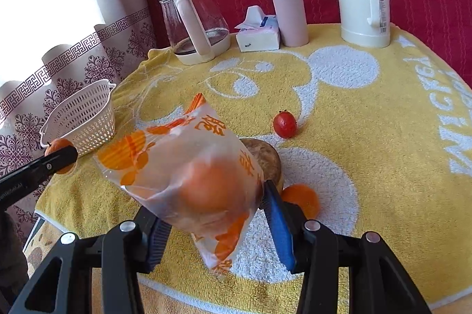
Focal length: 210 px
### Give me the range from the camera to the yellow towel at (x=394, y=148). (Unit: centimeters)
17.3

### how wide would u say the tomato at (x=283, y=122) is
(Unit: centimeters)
2.6

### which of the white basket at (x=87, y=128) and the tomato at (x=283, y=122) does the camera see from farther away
white basket

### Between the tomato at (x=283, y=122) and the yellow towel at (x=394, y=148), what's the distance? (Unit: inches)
5.3

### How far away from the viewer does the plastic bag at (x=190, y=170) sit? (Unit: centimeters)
8.7

